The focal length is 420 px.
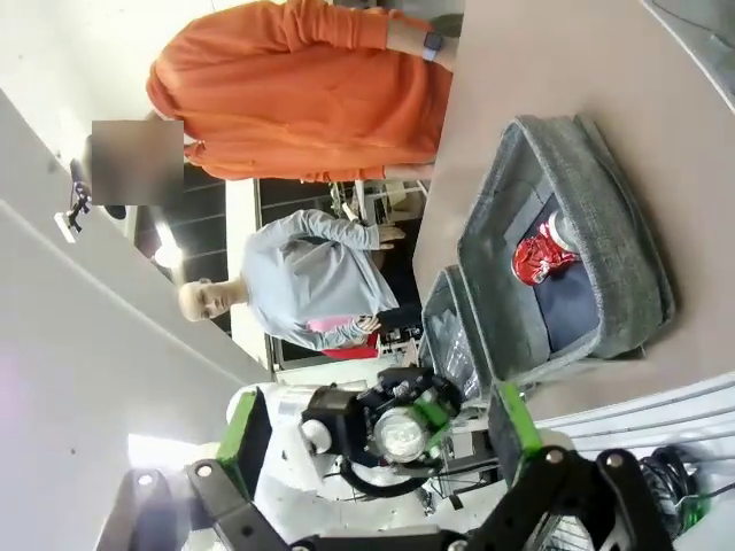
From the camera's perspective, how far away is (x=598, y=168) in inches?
12.38

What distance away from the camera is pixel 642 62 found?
0.250 metres

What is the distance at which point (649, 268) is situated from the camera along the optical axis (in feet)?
0.919

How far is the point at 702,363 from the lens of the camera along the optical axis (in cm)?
24.9

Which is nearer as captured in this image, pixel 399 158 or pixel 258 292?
pixel 399 158

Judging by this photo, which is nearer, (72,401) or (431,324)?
(431,324)

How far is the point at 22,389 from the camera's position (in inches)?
53.90

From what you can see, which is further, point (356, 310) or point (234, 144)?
point (356, 310)

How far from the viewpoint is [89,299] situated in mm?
2110

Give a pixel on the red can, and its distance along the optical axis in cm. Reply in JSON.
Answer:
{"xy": [538, 256], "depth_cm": 42.9}

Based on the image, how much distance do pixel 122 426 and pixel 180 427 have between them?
2.652 ft

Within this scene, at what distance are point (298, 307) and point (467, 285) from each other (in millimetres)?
957

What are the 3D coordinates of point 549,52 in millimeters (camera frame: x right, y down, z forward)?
(201, -255, 379)

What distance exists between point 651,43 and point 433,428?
1.373 feet

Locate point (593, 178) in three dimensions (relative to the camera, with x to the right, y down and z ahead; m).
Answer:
(0.191, -0.088, 0.309)

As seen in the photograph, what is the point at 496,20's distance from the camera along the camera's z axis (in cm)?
46.9

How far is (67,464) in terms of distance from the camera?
4.947 ft

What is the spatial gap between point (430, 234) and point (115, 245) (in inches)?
94.88

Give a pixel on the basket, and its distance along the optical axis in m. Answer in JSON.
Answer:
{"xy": [620, 248], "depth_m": 0.284}
